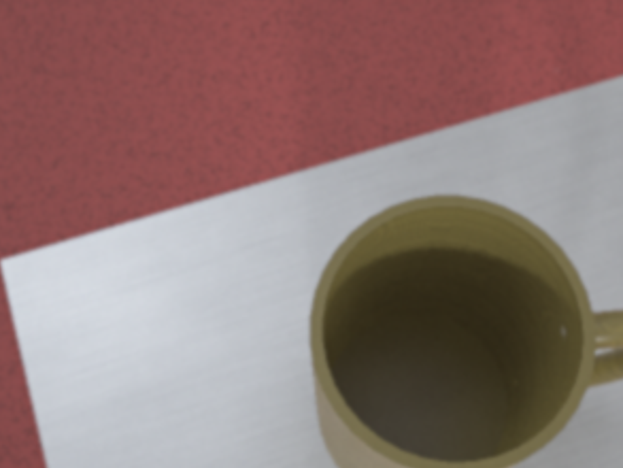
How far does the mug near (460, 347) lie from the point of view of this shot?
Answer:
31.3 cm, roughly.
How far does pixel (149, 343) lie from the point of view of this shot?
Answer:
32.0 cm, roughly.
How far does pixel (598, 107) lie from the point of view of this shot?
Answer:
34.9 cm, roughly.
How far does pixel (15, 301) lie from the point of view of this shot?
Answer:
32.7 cm, roughly.
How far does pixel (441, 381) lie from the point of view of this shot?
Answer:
30.9 cm, roughly.
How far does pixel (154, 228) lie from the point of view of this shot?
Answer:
33.5 cm, roughly.
